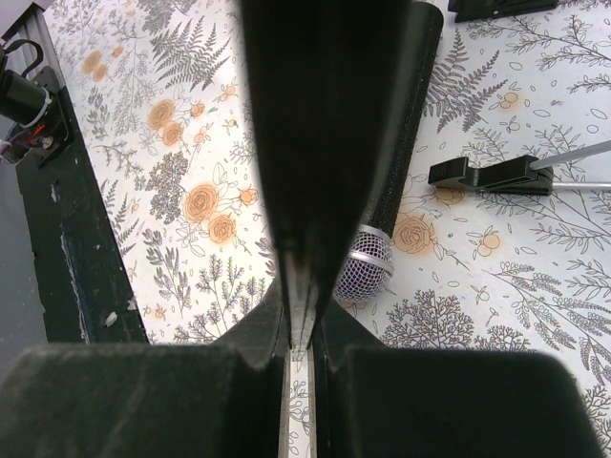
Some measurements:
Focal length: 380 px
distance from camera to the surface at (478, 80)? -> about 0.282 metres
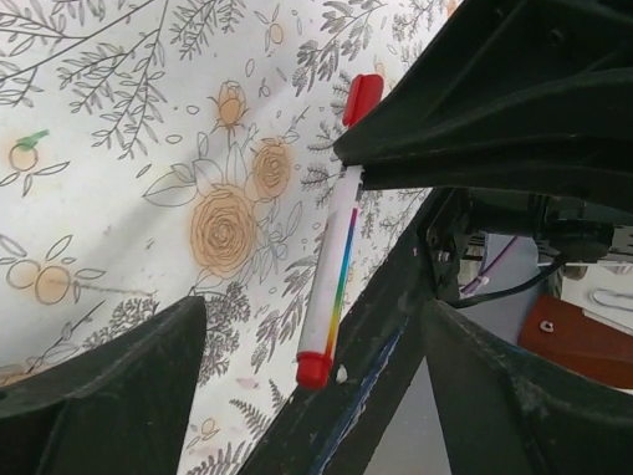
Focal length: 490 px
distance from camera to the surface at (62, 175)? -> about 0.160 metres
